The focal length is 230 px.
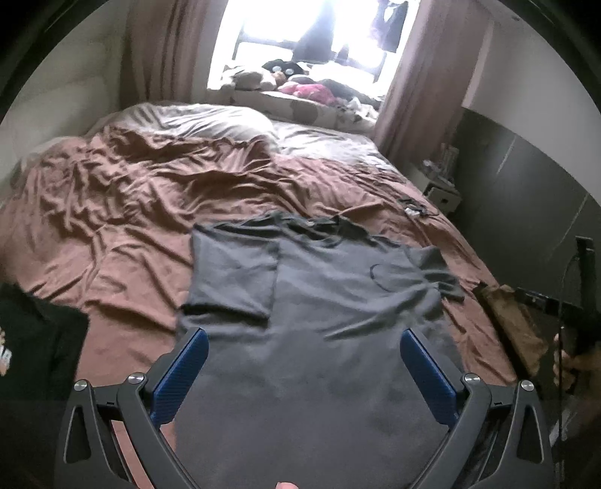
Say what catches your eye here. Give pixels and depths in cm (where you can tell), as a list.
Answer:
- dark grey polo shirt [319, 320]: 40.6 cm
- brown bedspread [124, 210]: 46.2 cm
- folded black garment [33, 345]

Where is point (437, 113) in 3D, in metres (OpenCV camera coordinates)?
(1.099, -1.196, 1.355)

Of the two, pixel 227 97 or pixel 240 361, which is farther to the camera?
pixel 227 97

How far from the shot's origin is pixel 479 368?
1.291 feet

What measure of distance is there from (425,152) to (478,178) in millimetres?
508

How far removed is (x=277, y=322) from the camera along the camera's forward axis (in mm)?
380

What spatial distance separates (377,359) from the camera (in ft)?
1.210

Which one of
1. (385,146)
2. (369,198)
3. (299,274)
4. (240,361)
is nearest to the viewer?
(240,361)

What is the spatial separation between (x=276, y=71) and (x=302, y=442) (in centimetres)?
229.9

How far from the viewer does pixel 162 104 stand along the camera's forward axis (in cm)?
95.4

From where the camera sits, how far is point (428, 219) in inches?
30.26

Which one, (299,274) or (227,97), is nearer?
(299,274)

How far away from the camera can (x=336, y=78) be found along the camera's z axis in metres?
1.453

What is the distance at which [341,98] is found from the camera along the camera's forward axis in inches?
57.50

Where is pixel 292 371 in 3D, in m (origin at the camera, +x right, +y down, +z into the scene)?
(-0.014, 0.165, 0.323)

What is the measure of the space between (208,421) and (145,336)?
6.50 inches

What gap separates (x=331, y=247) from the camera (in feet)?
1.875

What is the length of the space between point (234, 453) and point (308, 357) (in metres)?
0.191
